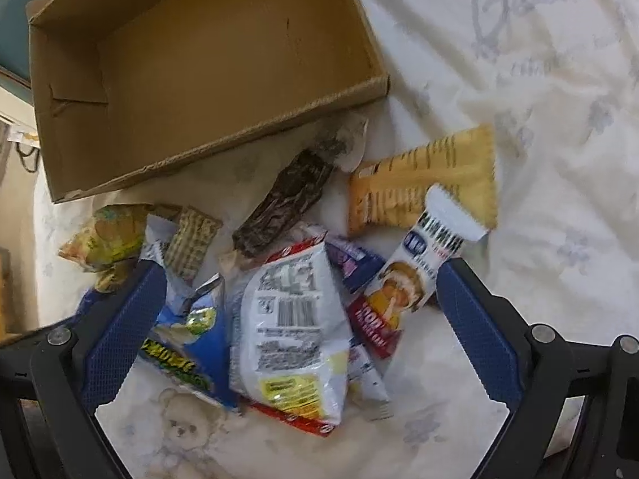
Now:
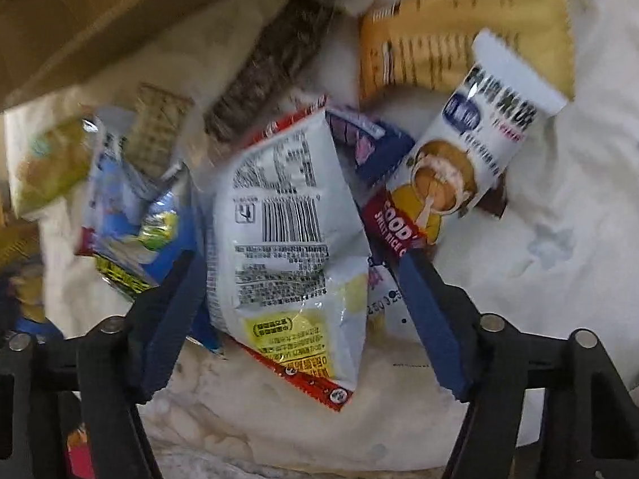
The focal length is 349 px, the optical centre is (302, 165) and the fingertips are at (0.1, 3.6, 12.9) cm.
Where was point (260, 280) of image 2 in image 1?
[274, 352]
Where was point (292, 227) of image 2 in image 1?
[298, 317]
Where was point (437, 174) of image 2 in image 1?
[397, 283]
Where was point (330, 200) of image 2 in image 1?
[325, 300]
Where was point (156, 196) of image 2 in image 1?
[196, 296]
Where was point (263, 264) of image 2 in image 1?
[276, 340]
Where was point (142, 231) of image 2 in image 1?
[188, 321]
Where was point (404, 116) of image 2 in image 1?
[378, 244]
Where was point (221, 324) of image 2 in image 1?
[239, 386]
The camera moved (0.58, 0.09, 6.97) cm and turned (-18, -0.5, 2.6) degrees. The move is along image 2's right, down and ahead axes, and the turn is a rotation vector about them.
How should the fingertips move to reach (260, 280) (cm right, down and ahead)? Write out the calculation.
In image 1: (274, 352)
Lens distortion: too large to triangulate
Depth by eye ≈ 13.4 cm
Right of the camera ≈ -1.7 cm
Down from the camera ≈ 4.6 cm
From the fingertips = (right, down, depth) - fingertips = (-1.7, 4.6, 13.4) - (0.1, 3.6, 12.9) = (-1.8, 1.0, 0.5) cm
Between the fingers? maybe
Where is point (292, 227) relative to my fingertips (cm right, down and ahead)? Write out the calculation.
In image 1: (298, 317)
Lens distortion: too large to triangulate
Depth by eye ≈ 13.2 cm
Right of the camera = (x - centre x) · depth / focal length = (292 - 302) · 13.2 / 349 = -0.4 cm
Down from the camera = (y - centre y) · depth / focal length = (227 - 165) · 13.2 / 349 = 2.3 cm
From the fingertips = (right, down, depth) - fingertips = (-0.4, 2.3, 13.2) - (0.1, 3.6, 12.9) = (-0.5, -1.3, 0.3) cm
Between the fingers? maybe
